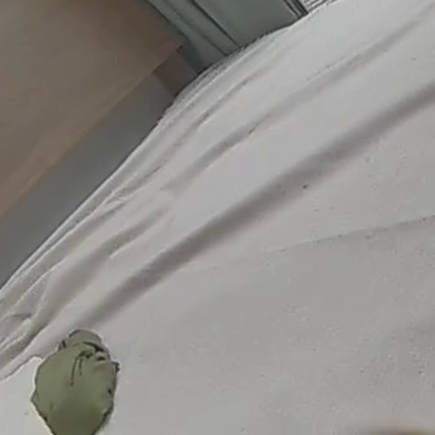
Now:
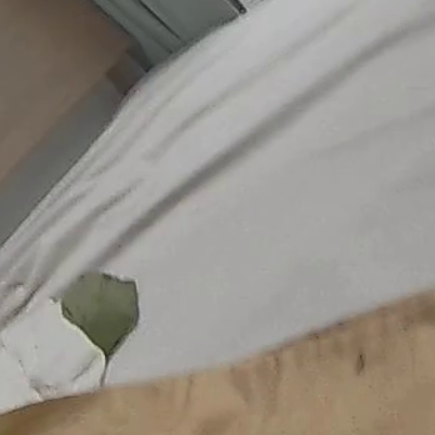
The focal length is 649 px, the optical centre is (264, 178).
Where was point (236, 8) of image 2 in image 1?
[297, 11]
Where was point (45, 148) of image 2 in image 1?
[85, 153]
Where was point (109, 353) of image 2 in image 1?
out of view
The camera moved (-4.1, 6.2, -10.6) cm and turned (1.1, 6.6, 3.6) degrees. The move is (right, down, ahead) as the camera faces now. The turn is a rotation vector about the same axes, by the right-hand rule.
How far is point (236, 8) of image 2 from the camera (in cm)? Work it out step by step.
Same point in image 1: (297, 11)
Lens distortion: small
Without the rotation = (297, 11) rotated by (-1.1, -6.6, -3.6) degrees = (212, 25)
Parallax in x = 212 − 236 = -24 px
Pixels from centre = 212 − 264 = -52 px
Depth = (focal length × move right − pixels from centre × move ahead) / parallax = (649 × (-4.1) − (-52) × (-10.6)) / (-24) = (-2660.9 − 551.2) / (-24) = -3212.1 / (-24) = 133.8 cm
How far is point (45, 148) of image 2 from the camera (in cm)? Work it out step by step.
Same point in image 1: (85, 153)
Lens distortion: too large to triangulate
Depth ≈ 130.5 cm
